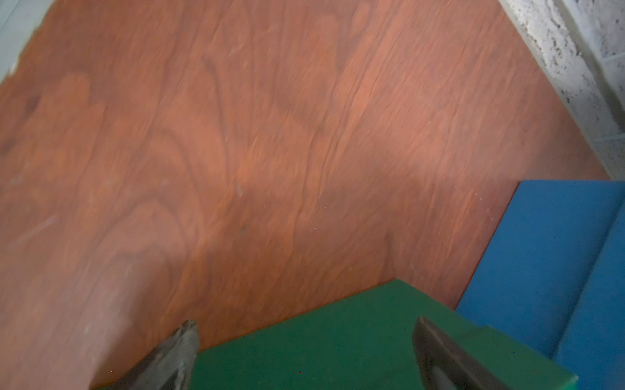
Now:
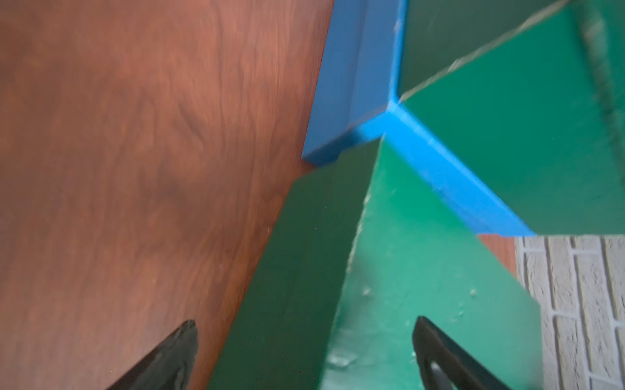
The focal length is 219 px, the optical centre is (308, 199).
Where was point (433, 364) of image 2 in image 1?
on the gripper
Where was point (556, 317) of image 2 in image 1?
out of view
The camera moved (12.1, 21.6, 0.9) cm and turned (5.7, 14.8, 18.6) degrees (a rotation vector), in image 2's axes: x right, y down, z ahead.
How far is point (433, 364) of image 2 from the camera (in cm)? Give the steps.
Match in image 1: it moves with the camera, so can't triangulate
Depth by eye ≈ 8.1 cm
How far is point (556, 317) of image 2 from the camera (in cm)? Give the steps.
Match in image 1: out of view, so can't triangulate
Depth by eye ≈ 55.0 cm
